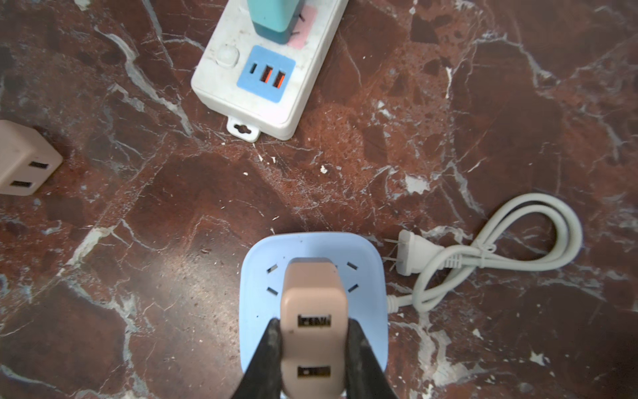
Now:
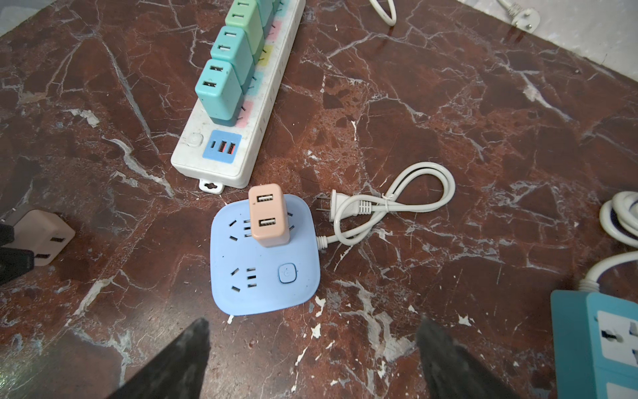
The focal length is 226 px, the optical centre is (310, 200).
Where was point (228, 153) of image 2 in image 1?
[274, 86]
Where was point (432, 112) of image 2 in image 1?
[564, 75]
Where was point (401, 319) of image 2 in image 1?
[462, 343]
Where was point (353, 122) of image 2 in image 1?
[449, 69]
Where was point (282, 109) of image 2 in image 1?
[350, 31]
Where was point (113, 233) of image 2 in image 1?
[113, 170]
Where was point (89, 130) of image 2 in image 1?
[76, 13]
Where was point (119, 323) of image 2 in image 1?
[122, 284]
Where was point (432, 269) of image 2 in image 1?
[513, 291]
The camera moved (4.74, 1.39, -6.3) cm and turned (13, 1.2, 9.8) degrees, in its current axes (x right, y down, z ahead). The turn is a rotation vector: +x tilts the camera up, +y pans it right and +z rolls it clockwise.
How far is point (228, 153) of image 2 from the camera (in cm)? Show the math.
Same point in image 1: (274, 86)
Lens distortion: small, but non-square pixels can throw off triangulation
Estimated depth ≈ 23.9 cm
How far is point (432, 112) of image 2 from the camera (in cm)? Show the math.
Same point in image 1: (564, 75)
Lens distortion: small, but non-square pixels can throw off triangulation
Estimated depth ≈ 29.0 cm
